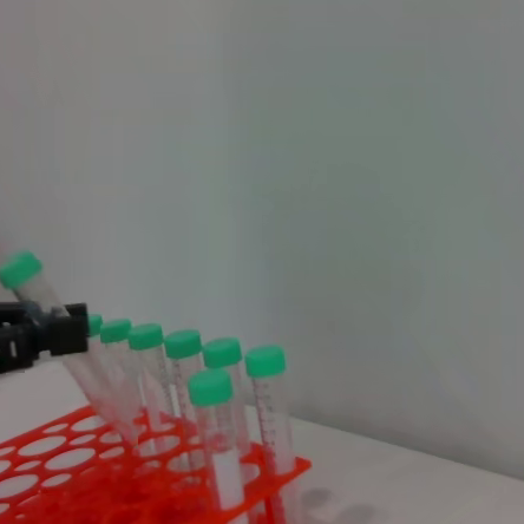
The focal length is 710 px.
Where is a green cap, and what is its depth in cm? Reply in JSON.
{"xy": [264, 361], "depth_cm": 37.6}
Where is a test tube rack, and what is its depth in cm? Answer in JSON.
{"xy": [69, 471], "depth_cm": 43.5}
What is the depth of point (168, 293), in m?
0.679
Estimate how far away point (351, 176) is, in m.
0.508
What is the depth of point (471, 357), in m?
0.481
